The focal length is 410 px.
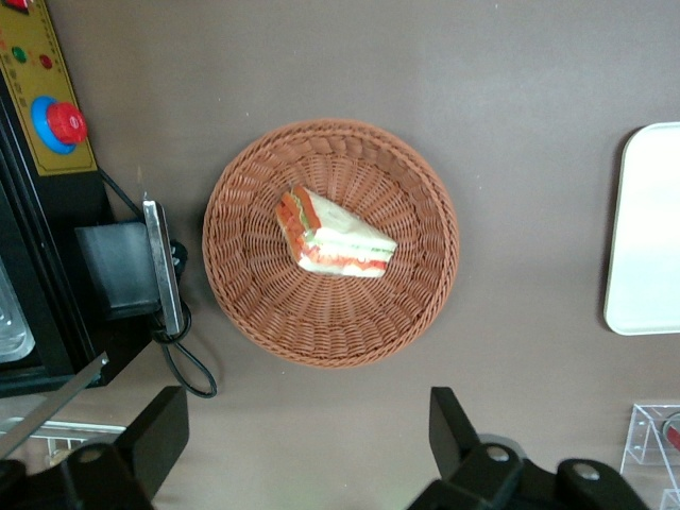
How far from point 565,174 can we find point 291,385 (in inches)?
17.90

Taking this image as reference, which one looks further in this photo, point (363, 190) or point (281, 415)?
point (281, 415)

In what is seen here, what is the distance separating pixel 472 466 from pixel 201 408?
1.909 ft

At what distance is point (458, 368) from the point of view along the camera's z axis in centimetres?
57.5

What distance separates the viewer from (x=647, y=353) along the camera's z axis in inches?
22.07

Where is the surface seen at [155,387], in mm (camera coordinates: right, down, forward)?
(-272, 184, 595)

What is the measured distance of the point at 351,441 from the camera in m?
0.613

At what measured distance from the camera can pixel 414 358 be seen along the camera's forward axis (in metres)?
0.572

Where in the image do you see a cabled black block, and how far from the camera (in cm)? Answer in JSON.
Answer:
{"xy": [122, 271], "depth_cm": 47.5}

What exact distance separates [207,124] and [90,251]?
0.197 meters

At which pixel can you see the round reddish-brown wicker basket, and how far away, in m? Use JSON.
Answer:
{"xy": [255, 319], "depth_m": 0.519}

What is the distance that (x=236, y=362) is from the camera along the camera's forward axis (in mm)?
581

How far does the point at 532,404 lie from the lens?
0.588m

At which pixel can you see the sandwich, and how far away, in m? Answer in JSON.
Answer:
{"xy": [335, 239], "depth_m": 0.401}

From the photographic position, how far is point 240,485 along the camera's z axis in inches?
25.19

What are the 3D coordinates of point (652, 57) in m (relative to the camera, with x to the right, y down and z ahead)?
(0.348, -0.228, 0.462)

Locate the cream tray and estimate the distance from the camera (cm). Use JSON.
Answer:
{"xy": [648, 234], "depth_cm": 51.2}

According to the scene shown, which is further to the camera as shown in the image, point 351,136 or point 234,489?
point 234,489

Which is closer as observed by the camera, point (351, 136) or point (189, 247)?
point (351, 136)

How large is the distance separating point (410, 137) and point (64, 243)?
39.7 cm

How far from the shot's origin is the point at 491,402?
588 millimetres
